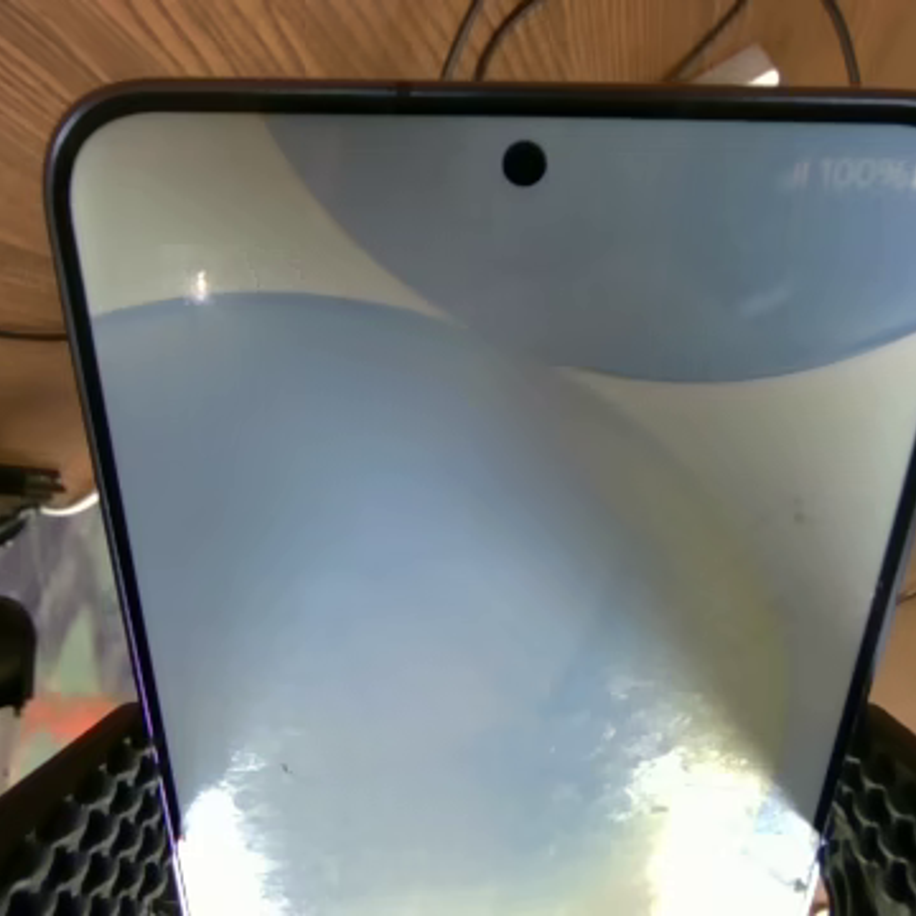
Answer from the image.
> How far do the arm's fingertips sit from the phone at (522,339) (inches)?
roughly 2.0 in
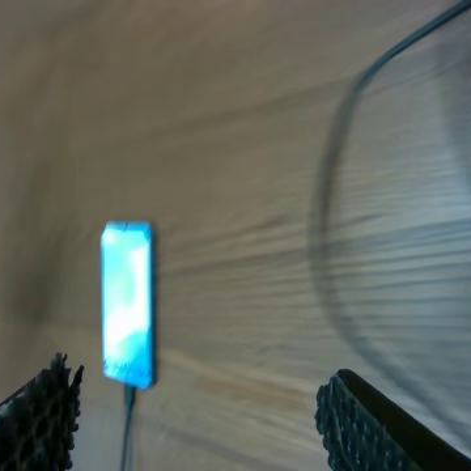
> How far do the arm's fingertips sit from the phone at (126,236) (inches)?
roughly 13.4 in
